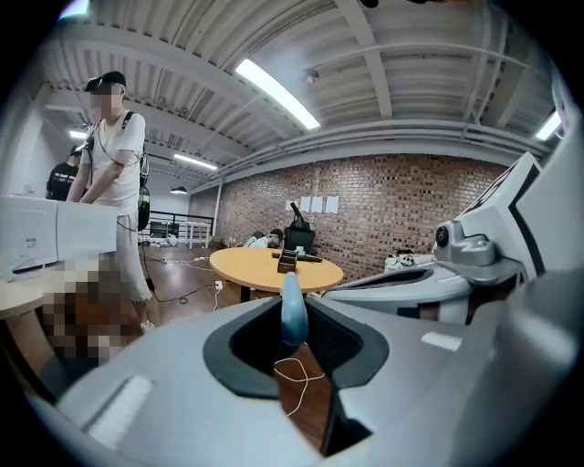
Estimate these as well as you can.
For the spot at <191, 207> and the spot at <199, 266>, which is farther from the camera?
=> The spot at <191, 207>.
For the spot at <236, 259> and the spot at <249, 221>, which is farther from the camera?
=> The spot at <249, 221>.
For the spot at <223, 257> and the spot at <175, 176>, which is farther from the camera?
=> The spot at <175, 176>.
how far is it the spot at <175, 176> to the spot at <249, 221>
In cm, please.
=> Roughly 340 centimeters.
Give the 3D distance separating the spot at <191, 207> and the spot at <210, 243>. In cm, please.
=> Roughly 157 centimeters.
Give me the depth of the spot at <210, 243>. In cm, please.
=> Roughly 438 centimeters.
